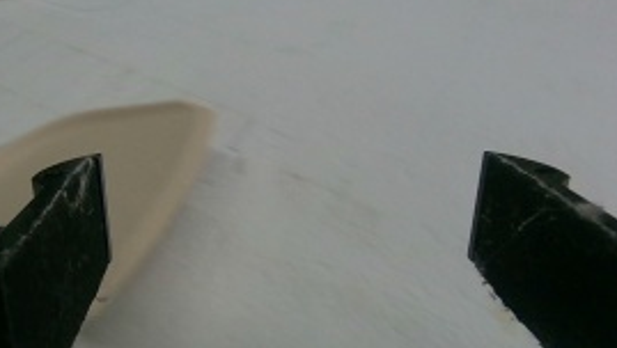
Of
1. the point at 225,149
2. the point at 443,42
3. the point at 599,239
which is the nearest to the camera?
the point at 599,239

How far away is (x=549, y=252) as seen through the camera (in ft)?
0.279

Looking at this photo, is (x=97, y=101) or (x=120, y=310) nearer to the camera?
(x=120, y=310)

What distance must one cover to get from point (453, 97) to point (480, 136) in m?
0.030

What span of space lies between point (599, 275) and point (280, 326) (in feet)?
0.356

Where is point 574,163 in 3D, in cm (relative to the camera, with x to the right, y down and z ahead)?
(11.7, -0.5, 24.0)

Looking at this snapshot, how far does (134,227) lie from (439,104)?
16.4 cm

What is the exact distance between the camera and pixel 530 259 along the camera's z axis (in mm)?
89

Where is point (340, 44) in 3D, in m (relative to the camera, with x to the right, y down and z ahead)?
(0.017, -0.075, 0.293)

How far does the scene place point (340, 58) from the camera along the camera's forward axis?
11.11 inches

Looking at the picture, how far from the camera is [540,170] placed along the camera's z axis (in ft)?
0.308

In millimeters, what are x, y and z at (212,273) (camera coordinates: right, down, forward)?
(-35, 36, 175)

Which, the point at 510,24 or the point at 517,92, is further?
the point at 510,24

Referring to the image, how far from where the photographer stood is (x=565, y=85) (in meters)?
0.285

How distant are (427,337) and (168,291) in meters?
0.087

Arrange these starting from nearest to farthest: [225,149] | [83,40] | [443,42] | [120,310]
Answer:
1. [120,310]
2. [225,149]
3. [83,40]
4. [443,42]

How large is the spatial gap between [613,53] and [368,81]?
152mm

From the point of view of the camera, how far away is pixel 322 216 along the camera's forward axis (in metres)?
0.200

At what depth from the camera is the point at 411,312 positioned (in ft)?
0.573

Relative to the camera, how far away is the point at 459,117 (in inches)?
10.02

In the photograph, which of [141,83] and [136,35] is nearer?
[141,83]

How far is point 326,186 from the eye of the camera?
0.695 ft

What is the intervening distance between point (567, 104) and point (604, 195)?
0.064m
